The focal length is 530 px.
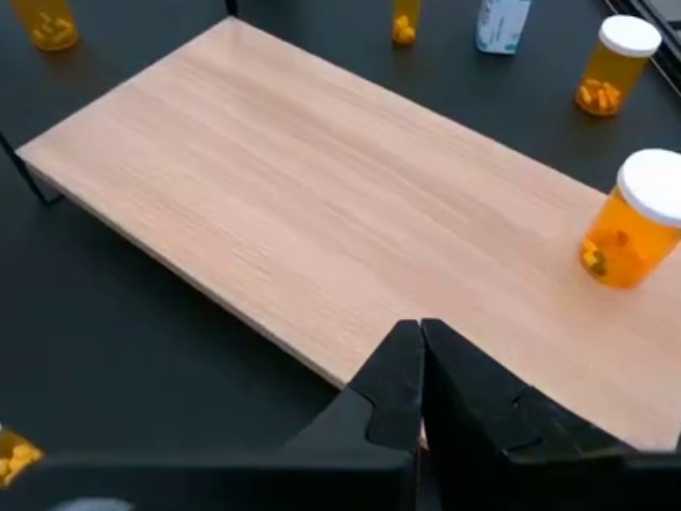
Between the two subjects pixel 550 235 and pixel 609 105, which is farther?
pixel 609 105

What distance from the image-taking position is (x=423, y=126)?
0.36m

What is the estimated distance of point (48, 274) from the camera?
1.136 ft

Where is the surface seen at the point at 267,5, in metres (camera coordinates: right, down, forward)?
(-0.071, -0.247, 0.523)

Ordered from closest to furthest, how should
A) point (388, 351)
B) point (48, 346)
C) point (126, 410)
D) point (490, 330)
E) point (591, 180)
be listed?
1. point (388, 351)
2. point (490, 330)
3. point (126, 410)
4. point (48, 346)
5. point (591, 180)

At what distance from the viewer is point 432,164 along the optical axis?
1.109 feet

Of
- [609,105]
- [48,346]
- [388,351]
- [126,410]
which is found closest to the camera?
[388,351]

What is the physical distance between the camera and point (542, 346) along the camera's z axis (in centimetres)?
26.5

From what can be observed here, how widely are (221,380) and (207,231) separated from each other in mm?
85

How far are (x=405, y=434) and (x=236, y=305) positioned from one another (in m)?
0.23

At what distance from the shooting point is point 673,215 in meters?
0.23

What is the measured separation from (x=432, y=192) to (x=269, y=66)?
16.5 cm

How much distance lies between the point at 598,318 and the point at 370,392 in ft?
0.80

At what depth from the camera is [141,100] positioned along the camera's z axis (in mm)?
370

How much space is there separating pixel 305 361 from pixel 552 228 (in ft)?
0.54

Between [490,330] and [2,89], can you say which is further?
[2,89]

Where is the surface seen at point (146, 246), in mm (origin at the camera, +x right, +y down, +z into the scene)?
(-109, -5, 303)

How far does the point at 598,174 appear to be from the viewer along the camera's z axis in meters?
0.40

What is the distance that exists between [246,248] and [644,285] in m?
0.22

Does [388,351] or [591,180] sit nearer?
[388,351]

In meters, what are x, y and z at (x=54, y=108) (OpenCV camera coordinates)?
(-0.229, -0.118, 0.434)

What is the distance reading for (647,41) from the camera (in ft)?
1.26

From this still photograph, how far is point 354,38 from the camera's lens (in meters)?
0.49
